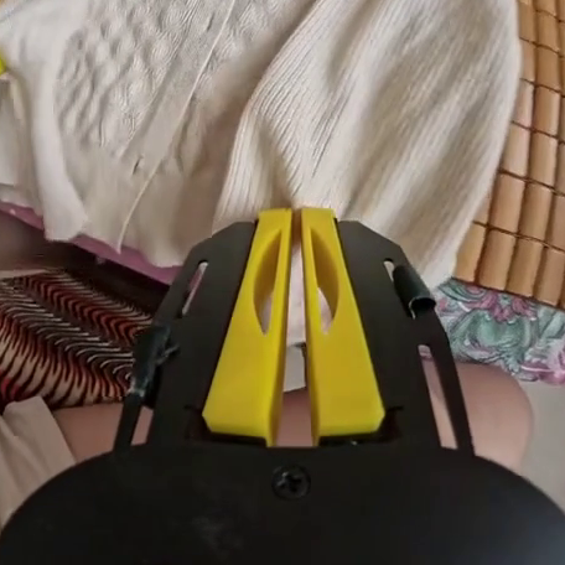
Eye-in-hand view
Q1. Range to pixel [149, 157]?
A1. 21.9 centimetres.

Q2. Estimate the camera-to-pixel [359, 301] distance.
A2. 8.4 centimetres.

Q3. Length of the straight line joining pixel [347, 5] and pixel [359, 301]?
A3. 22.1 centimetres.

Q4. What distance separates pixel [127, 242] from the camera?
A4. 24.2 centimetres.

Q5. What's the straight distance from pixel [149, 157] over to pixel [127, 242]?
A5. 6.5 centimetres.

